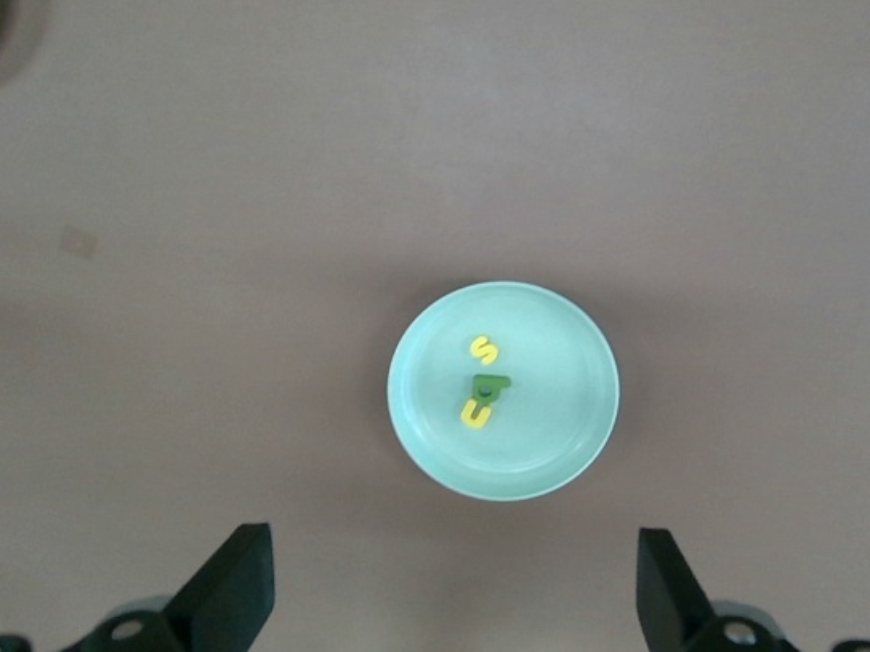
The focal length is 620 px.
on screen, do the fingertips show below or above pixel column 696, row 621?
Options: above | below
above

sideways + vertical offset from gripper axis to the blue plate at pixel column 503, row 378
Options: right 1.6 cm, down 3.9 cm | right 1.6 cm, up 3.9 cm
right 1.6 cm, down 3.9 cm

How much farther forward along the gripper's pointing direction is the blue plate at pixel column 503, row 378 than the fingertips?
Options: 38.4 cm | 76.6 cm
38.4 cm

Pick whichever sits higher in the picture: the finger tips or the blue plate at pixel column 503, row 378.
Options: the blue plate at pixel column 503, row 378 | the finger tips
the blue plate at pixel column 503, row 378

